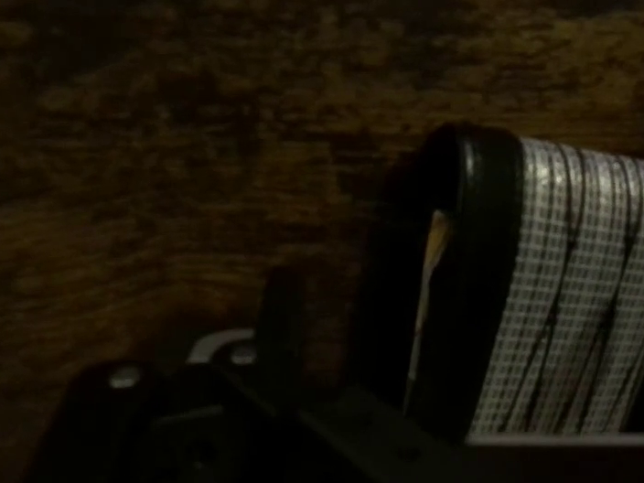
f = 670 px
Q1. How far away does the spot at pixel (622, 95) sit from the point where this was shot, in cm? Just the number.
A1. 18.2

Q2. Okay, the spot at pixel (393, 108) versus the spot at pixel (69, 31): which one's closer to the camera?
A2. spot at pixel (69, 31)

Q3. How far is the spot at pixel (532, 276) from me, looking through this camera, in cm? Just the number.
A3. 15.6

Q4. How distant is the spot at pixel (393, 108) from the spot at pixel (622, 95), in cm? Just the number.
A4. 6.8

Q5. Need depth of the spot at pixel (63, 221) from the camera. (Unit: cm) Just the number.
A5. 15.4

